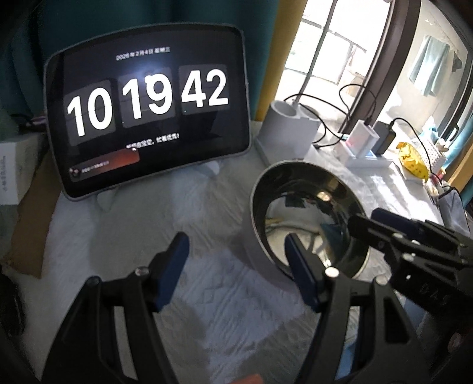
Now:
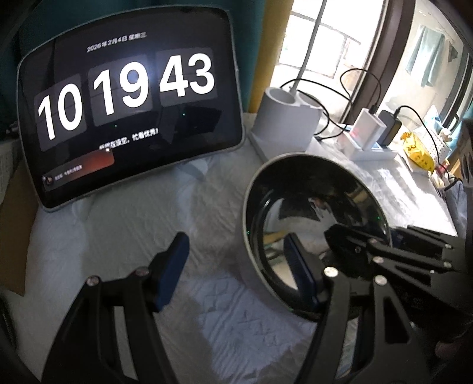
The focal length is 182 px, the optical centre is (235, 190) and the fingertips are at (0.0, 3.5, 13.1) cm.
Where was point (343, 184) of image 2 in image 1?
[335, 188]
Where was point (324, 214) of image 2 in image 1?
[318, 213]
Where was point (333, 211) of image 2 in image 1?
[326, 211]
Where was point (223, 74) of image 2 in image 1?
[235, 89]
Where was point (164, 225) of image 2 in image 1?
[182, 215]
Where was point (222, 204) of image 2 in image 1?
[230, 200]
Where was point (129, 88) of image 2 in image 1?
[155, 96]
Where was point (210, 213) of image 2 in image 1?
[220, 206]
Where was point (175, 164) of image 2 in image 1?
[191, 165]
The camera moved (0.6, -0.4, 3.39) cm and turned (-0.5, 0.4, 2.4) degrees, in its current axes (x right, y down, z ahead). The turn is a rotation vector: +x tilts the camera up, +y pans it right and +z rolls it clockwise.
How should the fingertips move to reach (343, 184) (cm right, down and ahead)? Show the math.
Match in image 1: (335, 188)
Lens distortion: too large to triangulate
Estimated depth ≈ 13.4 cm
Right of the camera ≈ 9.2 cm
Down from the camera ≈ -0.6 cm
From the fingertips = (right, down, depth) - fingertips = (9.2, -0.6, 13.4) - (0.0, 3.5, 13.1) = (9.2, -4.1, 0.3) cm
Between the fingers? no
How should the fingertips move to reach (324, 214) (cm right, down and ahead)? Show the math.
Match in image 1: (318, 213)
Lens distortion: small
Without the rotation = (318, 213) rotated by (0.5, -0.4, -2.4) degrees = (317, 208)
Parallax in x = 317 - 324 = -7 px, too small to triangulate
Estimated depth ≈ 15.1 cm
Right of the camera ≈ 8.2 cm
Down from the camera ≈ 2.2 cm
From the fingertips = (right, down, depth) - fingertips = (8.2, 2.2, 15.1) - (0.0, 3.5, 13.1) = (8.2, -1.3, 2.0) cm
Between the fingers? no
